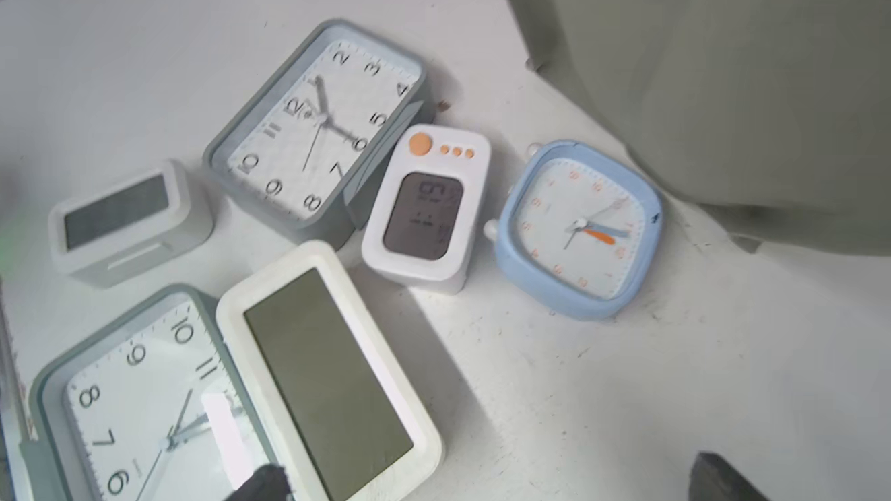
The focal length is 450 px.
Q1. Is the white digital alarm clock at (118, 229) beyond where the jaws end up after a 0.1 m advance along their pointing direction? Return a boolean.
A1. True

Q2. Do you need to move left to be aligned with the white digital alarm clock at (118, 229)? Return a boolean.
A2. True

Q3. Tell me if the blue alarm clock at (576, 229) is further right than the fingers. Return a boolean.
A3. True

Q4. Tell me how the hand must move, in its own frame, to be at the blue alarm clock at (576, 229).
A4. 0.084 m right, 0.045 m down, 0.198 m forward

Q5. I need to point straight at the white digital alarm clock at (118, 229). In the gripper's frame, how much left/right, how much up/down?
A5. 0.208 m left, 0.043 m down

